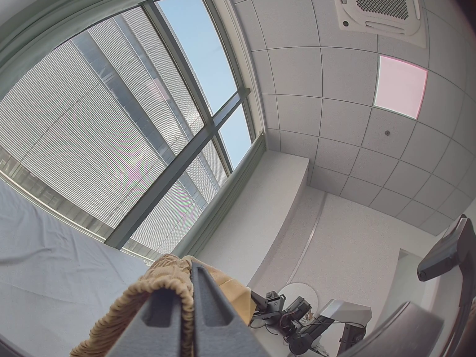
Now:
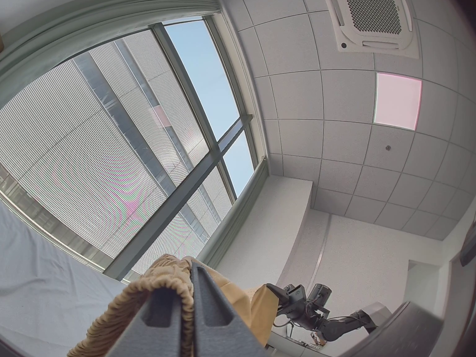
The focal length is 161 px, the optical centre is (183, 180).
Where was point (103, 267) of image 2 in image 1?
[104, 237]
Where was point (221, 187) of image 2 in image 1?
[218, 159]
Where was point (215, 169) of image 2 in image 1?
[210, 142]
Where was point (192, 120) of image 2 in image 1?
[187, 94]
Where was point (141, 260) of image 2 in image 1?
[140, 228]
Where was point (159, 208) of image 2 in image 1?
[158, 178]
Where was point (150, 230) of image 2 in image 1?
[147, 201]
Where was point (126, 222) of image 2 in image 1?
[125, 194]
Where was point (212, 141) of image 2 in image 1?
[207, 116]
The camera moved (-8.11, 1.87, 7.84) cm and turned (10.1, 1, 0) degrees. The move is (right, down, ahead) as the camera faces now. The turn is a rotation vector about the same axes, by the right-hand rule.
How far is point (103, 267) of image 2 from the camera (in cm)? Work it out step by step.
Match in image 1: (104, 237)
Lens distortion: too large to triangulate
Depth by eye: about 115.3 cm
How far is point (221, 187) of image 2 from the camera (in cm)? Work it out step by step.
Match in image 1: (218, 159)
Lens distortion: small
Without the rotation = (218, 159) rotated by (-10.1, -1, 0) degrees = (215, 188)
Shift in x = 215 - 221 = -6 px, too small to triangulate
Depth by eye: about 203.1 cm
